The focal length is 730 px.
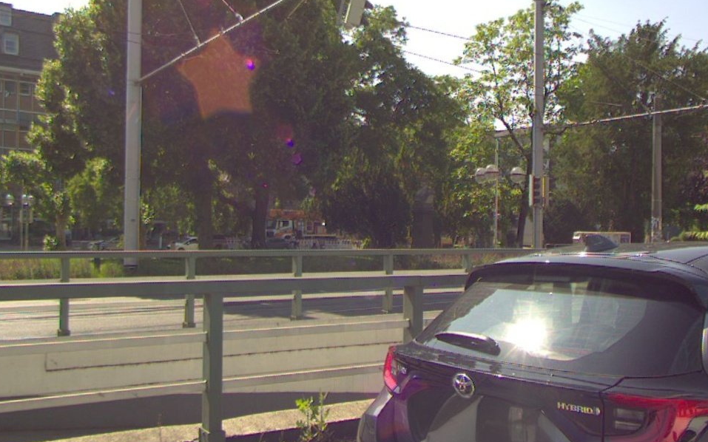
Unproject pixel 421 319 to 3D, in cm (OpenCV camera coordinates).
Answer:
(23, 32, 250)

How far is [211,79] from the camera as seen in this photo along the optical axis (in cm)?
2216

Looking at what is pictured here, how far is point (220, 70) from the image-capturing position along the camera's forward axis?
2159 cm

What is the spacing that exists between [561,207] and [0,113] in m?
53.0

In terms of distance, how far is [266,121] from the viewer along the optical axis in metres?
23.5

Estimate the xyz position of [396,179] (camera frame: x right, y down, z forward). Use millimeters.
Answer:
(3026, -2918, 53100)

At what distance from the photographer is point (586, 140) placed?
1385 inches

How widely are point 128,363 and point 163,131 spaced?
15.4 meters

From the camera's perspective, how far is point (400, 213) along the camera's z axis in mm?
50052

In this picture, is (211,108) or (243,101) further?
(211,108)

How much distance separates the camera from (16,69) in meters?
66.9

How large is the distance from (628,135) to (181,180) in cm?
2210

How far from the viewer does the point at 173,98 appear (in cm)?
2236

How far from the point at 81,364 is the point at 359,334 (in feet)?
20.1

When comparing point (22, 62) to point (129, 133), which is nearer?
point (129, 133)

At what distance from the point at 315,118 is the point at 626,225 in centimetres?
2099

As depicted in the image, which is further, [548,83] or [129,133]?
[548,83]

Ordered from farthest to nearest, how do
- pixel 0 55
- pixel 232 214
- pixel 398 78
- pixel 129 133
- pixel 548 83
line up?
pixel 0 55, pixel 548 83, pixel 232 214, pixel 398 78, pixel 129 133

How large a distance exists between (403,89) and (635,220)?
13850 mm

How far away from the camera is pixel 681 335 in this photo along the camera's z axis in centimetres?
377

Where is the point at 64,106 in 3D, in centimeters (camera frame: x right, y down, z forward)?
(-937, -356, 2327)

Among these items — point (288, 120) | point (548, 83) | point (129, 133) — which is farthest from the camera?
point (548, 83)

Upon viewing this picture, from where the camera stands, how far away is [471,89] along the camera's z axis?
56.1 m
